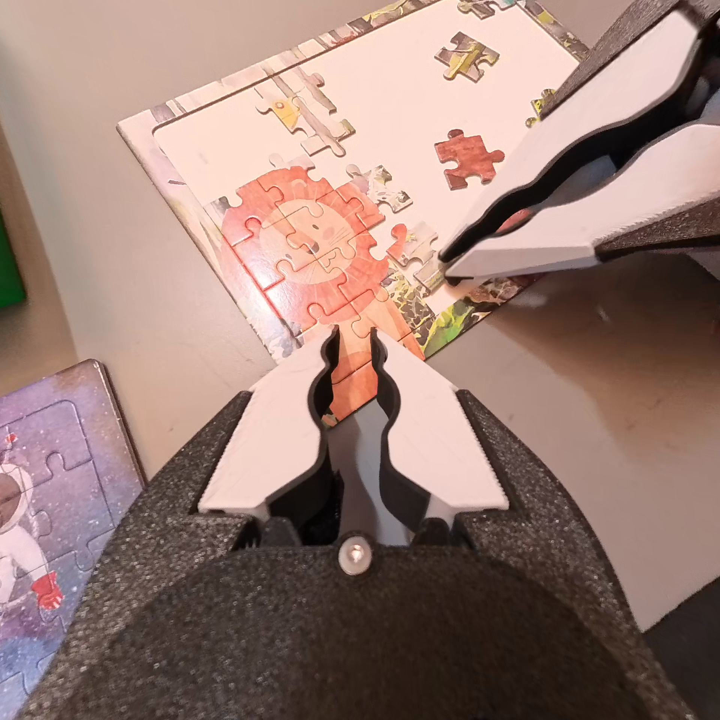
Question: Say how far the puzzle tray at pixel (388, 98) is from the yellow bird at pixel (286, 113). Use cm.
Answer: My estimate is 6.7 centimetres.

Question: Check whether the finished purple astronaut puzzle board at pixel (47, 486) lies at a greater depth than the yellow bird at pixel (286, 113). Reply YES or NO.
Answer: NO

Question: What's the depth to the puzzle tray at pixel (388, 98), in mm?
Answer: 196 millimetres.

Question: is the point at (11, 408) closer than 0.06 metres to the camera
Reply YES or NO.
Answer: NO

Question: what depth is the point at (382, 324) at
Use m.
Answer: 0.160 metres, roughly.

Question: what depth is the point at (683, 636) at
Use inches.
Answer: Its depth is about 5.0 inches.

